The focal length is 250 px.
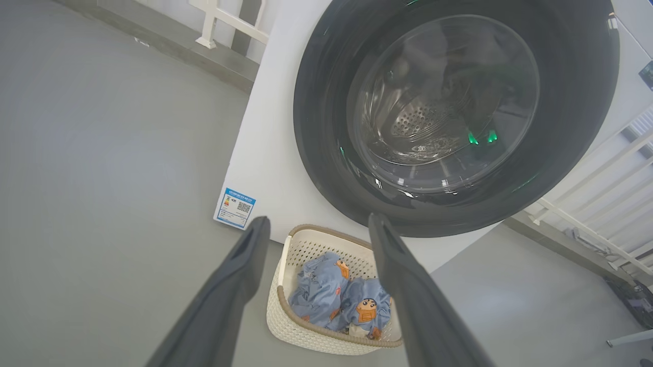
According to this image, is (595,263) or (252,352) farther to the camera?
(595,263)

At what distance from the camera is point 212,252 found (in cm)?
53.7

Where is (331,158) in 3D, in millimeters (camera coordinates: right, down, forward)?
(13, -31, 421)

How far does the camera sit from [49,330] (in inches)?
13.16

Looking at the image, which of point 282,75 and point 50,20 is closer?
point 282,75

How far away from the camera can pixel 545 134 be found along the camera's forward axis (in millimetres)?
385

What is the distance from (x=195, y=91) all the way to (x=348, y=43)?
825mm

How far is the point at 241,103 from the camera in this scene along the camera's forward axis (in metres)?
1.024

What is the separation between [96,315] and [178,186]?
30.8 centimetres

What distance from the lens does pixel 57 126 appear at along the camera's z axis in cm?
57.8

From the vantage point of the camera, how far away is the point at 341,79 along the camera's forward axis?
0.357 meters

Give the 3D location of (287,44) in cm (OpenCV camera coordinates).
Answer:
(-5.0, -18.6, 34.8)

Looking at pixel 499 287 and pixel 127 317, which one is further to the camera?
pixel 499 287

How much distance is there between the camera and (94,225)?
1.525 ft

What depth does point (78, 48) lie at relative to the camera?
83.4 cm

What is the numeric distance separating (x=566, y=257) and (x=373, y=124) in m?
1.836

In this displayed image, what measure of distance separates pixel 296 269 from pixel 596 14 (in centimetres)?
64.8

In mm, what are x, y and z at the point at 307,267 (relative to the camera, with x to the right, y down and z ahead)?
(-36, 199, 559)

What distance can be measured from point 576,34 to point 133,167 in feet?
2.764

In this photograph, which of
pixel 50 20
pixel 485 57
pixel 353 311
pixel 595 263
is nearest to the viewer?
pixel 485 57

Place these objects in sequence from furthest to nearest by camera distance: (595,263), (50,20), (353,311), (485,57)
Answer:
(595,263) > (50,20) > (353,311) > (485,57)

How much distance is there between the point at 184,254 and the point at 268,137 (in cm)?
29.8

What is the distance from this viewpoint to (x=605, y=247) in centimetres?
155.4
